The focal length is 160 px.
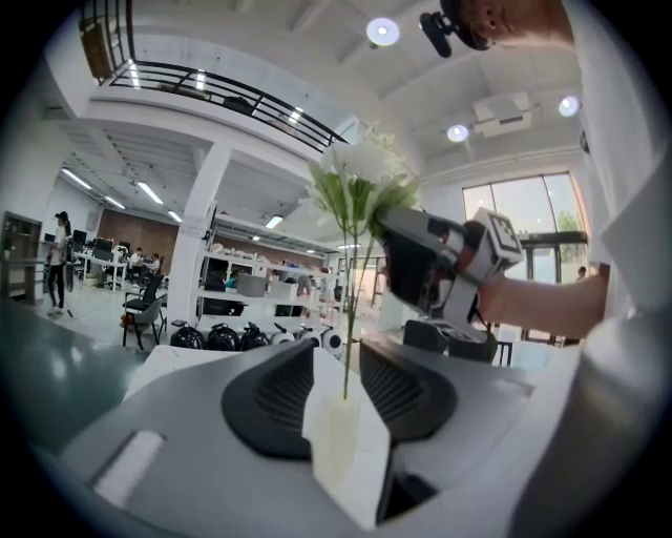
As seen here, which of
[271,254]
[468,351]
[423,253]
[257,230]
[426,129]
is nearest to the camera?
[423,253]

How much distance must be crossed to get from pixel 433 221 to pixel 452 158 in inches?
255.97

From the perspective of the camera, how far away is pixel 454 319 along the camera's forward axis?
0.432 feet

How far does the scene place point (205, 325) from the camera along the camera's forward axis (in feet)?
4.714

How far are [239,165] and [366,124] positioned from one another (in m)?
3.230

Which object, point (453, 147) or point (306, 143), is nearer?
point (306, 143)

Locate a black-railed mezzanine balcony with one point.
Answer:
[231,95]

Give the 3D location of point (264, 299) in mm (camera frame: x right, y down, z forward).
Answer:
(-862, 415, 1731)

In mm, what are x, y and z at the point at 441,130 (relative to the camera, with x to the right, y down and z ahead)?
(3047, -3943, 3335)

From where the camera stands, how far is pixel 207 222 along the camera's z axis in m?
1.297

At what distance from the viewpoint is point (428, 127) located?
3.381 meters

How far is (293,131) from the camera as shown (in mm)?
2120

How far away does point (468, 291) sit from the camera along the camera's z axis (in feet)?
0.429

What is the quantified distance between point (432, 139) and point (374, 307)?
632.0cm

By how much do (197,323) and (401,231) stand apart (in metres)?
2.232

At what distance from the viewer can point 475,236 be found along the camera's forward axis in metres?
0.139

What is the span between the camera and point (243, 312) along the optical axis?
3.416m

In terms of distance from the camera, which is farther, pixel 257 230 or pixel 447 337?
pixel 257 230

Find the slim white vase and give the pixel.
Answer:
(339, 445)
